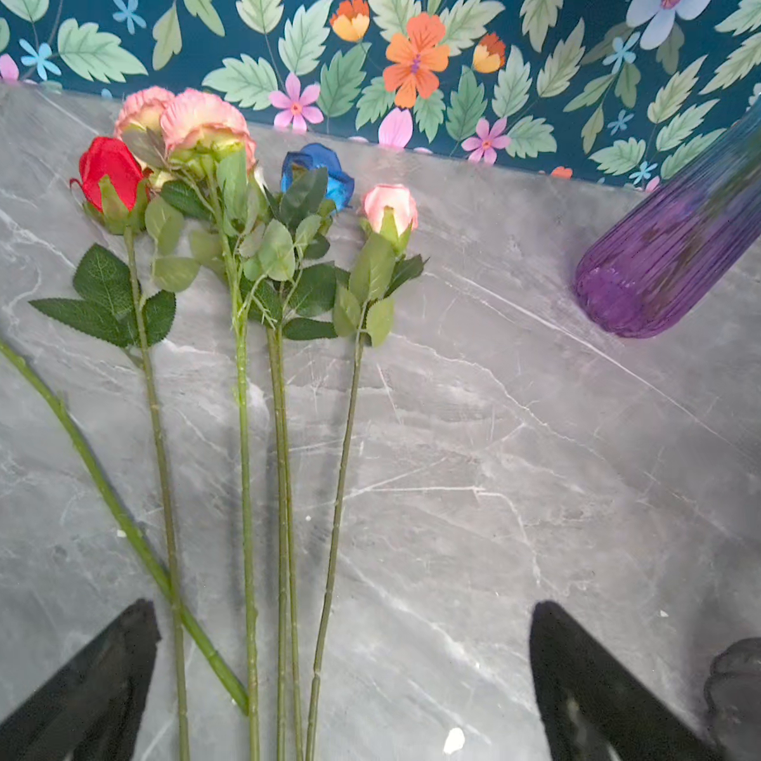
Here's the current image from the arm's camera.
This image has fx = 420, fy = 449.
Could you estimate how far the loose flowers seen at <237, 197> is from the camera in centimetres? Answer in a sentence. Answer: The loose flowers seen at <237, 197> have a depth from the camera of 32.6 centimeters.
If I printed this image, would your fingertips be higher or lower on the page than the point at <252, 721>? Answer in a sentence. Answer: In the image, the fingertips appear higher than the point at <252, 721>.
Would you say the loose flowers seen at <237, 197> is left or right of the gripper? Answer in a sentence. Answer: The loose flowers seen at <237, 197> are positioned to the gripper's left.
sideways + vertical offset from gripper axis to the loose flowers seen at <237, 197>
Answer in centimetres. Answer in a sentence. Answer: In the gripper's own frame, pointing the fingers straight at the loose flowers seen at <237, 197> calls for a shift of 8.0 centimeters to the left and 6.2 centimeters up.
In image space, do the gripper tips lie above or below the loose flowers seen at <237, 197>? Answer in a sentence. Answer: In the image, the gripper tips are below the loose flowers seen at <237, 197>.
